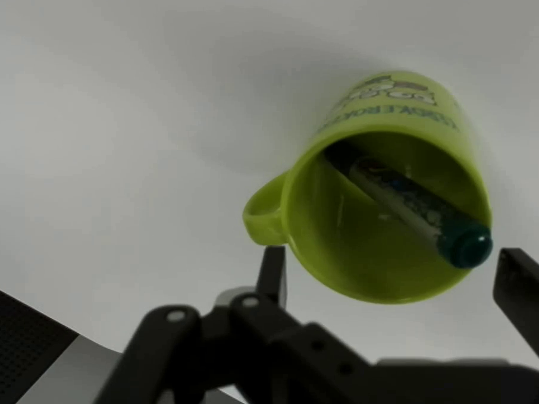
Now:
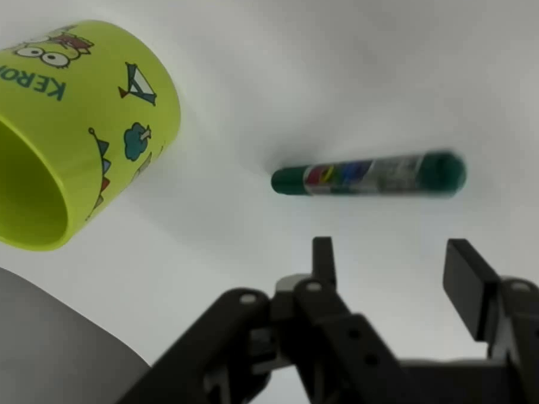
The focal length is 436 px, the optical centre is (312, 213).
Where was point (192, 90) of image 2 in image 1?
hidden
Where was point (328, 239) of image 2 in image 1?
moved
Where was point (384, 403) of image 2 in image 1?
on the gripper
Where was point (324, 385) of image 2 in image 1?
on the gripper
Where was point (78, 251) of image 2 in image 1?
hidden
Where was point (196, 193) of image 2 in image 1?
hidden
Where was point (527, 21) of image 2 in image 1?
out of view
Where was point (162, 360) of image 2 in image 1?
on the gripper
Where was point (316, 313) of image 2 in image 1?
on the gripper
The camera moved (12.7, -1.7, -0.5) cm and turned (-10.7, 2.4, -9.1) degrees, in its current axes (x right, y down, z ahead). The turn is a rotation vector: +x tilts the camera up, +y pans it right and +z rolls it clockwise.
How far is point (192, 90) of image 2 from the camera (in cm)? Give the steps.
In image 1: hidden, so can't triangulate
Estimated depth ≈ 24.3 cm
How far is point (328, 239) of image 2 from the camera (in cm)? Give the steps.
In image 1: it moved, so can't triangulate
Estimated depth ≈ 16.3 cm
